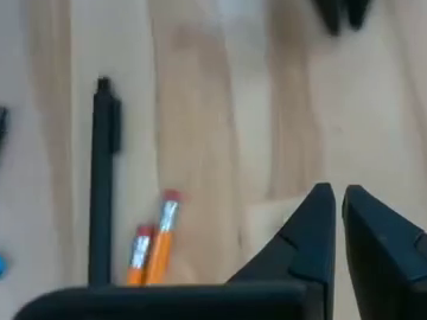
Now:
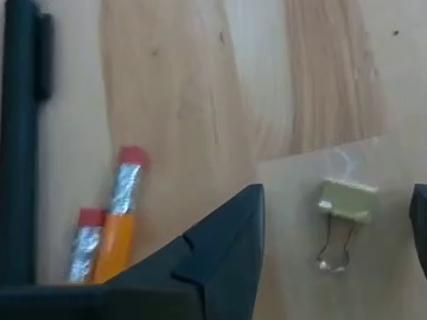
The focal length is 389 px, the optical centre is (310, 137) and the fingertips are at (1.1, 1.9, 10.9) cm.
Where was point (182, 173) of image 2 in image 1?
[201, 208]
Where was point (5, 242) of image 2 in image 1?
[95, 245]
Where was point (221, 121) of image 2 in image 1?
[226, 178]
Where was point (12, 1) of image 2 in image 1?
[99, 94]
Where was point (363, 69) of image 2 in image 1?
[316, 151]
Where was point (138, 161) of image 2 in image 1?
[175, 199]
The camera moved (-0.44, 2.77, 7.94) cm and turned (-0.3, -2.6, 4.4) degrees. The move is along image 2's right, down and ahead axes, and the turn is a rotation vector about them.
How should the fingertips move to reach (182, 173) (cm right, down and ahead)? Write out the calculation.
In image 1: (201, 208)
Lens distortion: small
Corrected for the turn = (201, 208) rotated by (0.3, 2.6, -4.4) degrees = (225, 212)
Parallax in x = 225 - 182 = 43 px
Pixels from centre = 225 - 310 = -85 px
Depth = (focal length * move right - pixels from centre * move ahead) / parallax = (389 * (-0.44) - (-85) * 7.94) / 43 = (-171.16 - (-674.9)) / 43 = 503.74 / 43 = 11.7 cm
Right of the camera = (x - centre x) * depth / focal length = (182 - 310) * 11.7 / 389 = -3.8 cm
Down from the camera = (y - centre y) * depth / focal length = (173 - 137) * 11.7 / 389 = 1.1 cm
Offset = (right, down, depth) - fingertips = (-3.8, 1.1, 11.7) - (1.1, 1.9, 10.9) = (-4.9, -0.8, 0.8) cm
Between the fingers? maybe
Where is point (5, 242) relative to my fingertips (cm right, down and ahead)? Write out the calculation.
In image 1: (95, 245)
Lens distortion: small
Corrected for the turn = (95, 245) rotated by (0.3, 2.6, -4.4) degrees = (126, 255)
Parallax in x = 126 - 5 = 121 px
Pixels from centre = 126 - 310 = -184 px
Depth = (focal length * move right - pixels from centre * move ahead) / parallax = (389 * (-0.44) - (-184) * 7.94) / 121 = (-171.16 - (-1460.96)) / 121 = 1289.8 / 121 = 10.7 cm
Right of the camera = (x - centre x) * depth / focal length = (5 - 310) * 10.7 / 389 = -8.4 cm
Down from the camera = (y - centre y) * depth / focal length = (242 - 137) * 10.7 / 389 = 2.9 cm
Offset = (right, down, depth) - fingertips = (-8.4, 2.9, 10.7) - (1.1, 1.9, 10.9) = (-9.5, 1.0, -0.2) cm
Between the fingers? no
